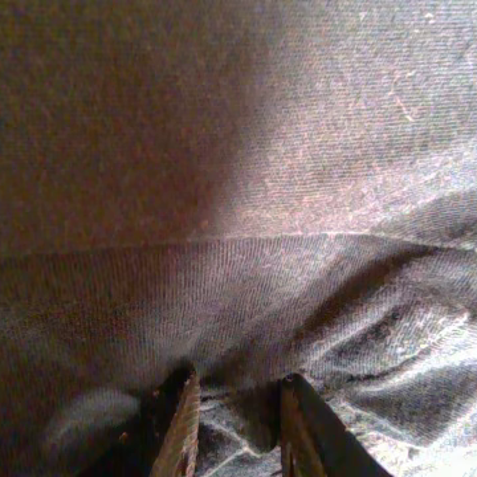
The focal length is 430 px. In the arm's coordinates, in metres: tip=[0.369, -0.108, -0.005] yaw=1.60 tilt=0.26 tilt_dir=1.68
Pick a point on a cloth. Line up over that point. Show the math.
Cloth: at (261, 190)
Where the gripper would land: (237, 391)
Gap right in the image ≈ 0.001 m
Gap up in the image ≈ 0.049 m
Image right, in the arm's axes = (cos(yaw), sin(yaw)) = (cos(1.60), sin(1.60)) = (-0.029, 1.000)
Image up, in the arm's axes = (-sin(yaw), cos(yaw)) = (-1.000, -0.029)
Move = gap right × image right + gap up × image up = 0.001 × (-0.029, 1.000) + 0.049 × (-1.000, -0.029) = (-0.049, 0.000) m
New position = tip + move = (0.369, -0.108) + (-0.049, 0.000) = (0.320, -0.108) m
Distance to move = √((-0.049)² + 0.000²) = 0.049 m
Lined up before moving (within 0.02 m)? 0.049 ≥ 0.02, so no
